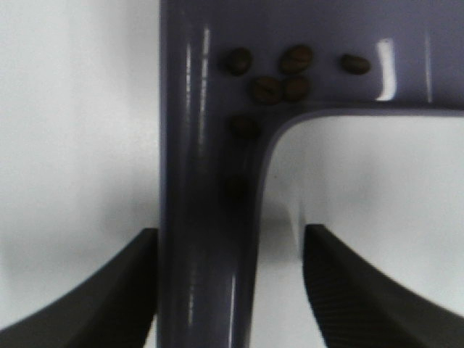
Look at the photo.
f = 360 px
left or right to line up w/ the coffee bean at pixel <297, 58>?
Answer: right
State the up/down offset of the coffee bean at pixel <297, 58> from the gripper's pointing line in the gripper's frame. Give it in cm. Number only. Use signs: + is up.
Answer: +6.1
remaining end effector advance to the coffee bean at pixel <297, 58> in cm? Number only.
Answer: 1.9
